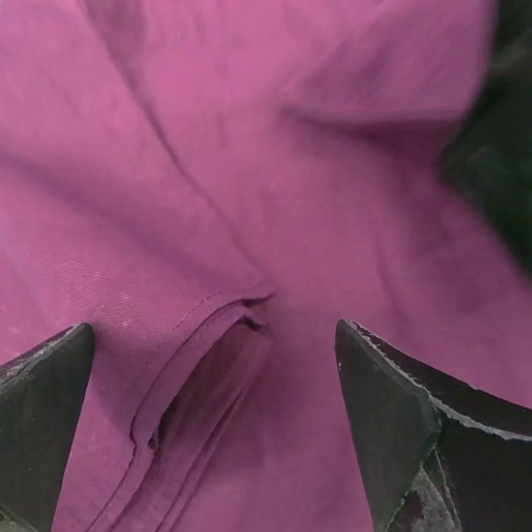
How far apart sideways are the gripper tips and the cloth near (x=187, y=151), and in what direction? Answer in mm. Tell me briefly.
My estimate is 15 mm to the left.
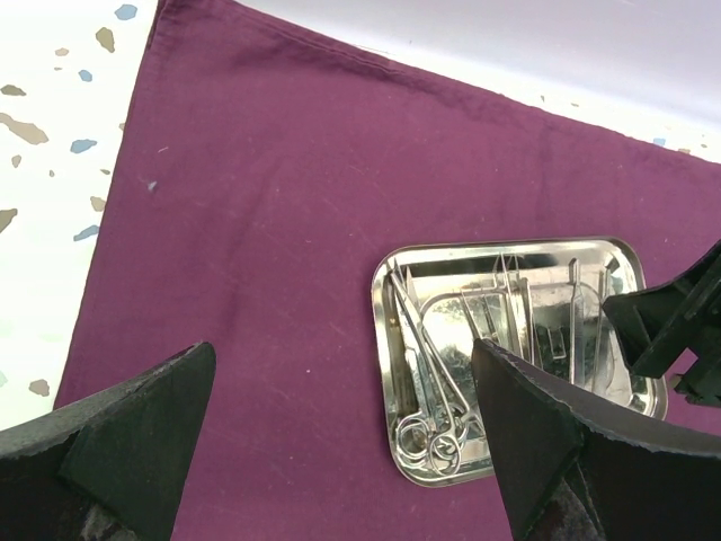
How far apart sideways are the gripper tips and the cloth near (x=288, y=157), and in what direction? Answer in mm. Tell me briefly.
My estimate is 47 mm to the left.
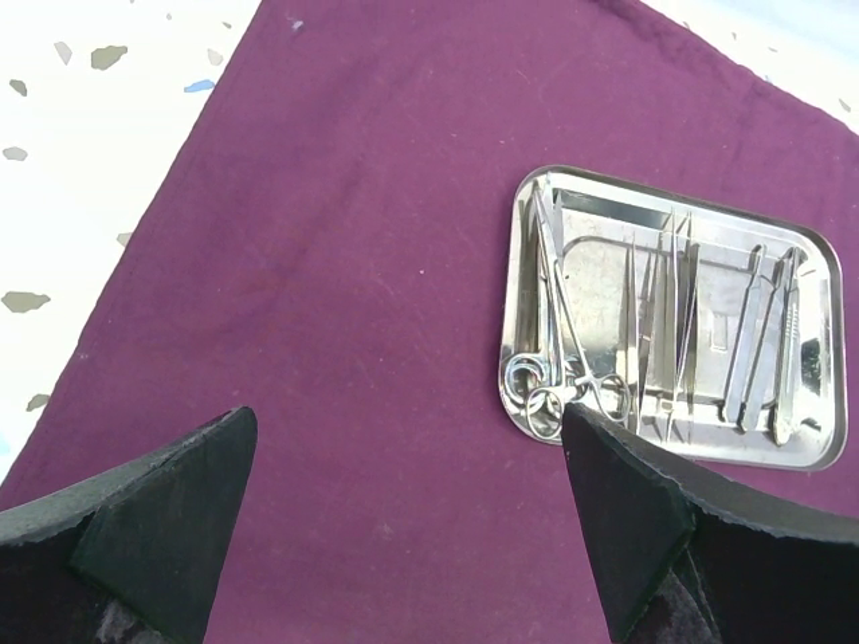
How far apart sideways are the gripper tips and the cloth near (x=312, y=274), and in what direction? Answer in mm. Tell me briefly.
My estimate is 58 mm to the left.
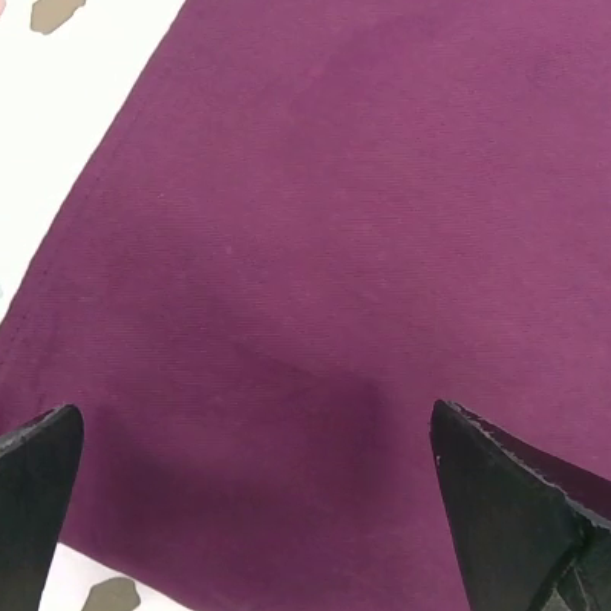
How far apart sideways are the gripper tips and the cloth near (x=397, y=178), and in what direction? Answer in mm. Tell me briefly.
My estimate is 43 mm to the right.
